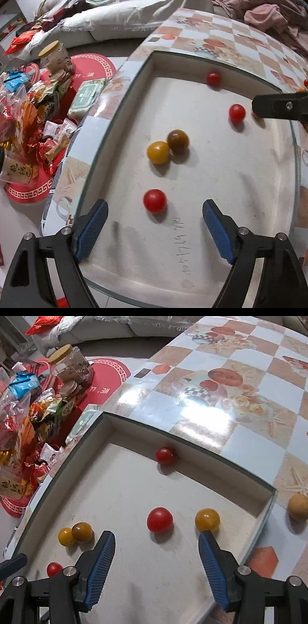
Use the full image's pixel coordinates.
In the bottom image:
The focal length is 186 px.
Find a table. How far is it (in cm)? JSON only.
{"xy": [266, 427], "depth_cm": 18.3}
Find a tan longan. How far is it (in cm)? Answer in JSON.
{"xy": [300, 505], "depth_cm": 13.1}
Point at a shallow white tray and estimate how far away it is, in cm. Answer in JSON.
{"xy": [146, 599], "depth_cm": 15.7}
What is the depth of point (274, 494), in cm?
13.0
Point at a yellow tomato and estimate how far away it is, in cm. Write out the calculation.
Position in the image: (208, 519)
Edges: (194, 518), (220, 522)
Size in pixels = sqrt((220 - 194)^2 + (522 - 518)^2) = 26 px
Physical size ≈ 2.3 cm
Distance from the camera = focal length * physical size / size in pixels = 186 * 2.3 / 26 = 16.5 cm
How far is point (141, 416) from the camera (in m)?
0.24
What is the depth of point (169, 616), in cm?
14.7
